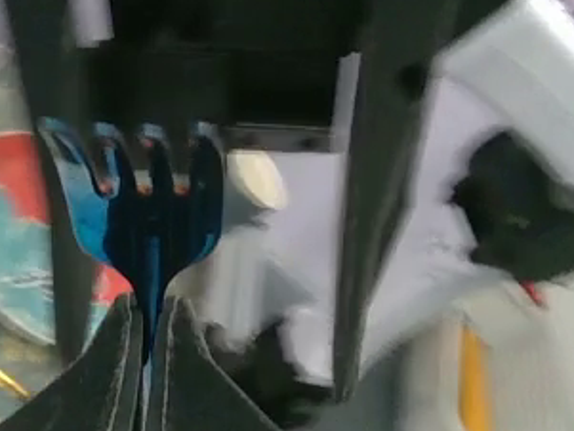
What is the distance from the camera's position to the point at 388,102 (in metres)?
0.19

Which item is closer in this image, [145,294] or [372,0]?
[145,294]

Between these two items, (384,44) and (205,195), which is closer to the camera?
(205,195)

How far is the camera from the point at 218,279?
0.85m

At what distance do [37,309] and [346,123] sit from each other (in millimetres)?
433

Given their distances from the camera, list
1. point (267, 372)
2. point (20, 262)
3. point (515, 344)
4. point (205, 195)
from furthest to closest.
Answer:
1. point (515, 344)
2. point (267, 372)
3. point (20, 262)
4. point (205, 195)

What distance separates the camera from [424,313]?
1.845ft

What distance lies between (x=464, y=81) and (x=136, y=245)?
0.27 metres

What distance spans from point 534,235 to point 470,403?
0.59m

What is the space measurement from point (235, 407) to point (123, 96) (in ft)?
0.49

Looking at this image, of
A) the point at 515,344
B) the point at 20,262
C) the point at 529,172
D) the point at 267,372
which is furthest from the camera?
the point at 515,344

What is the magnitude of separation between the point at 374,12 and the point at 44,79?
83mm

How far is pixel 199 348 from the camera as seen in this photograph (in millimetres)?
111

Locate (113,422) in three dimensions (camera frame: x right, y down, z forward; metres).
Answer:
(-0.019, 0.023, 0.081)

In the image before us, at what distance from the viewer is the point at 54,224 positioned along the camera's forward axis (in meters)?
0.19

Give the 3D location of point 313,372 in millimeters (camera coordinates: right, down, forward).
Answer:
(21, 129, 622)

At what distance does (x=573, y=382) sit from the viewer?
5.236 feet

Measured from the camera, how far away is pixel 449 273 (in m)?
0.53

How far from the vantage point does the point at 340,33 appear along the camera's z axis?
0.672ft

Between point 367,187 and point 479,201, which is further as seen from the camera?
point 479,201

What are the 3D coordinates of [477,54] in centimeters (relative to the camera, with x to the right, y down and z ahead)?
(8.5, -7.3, 35.1)

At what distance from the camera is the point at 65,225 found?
0.609 ft

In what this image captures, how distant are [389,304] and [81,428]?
0.51 metres
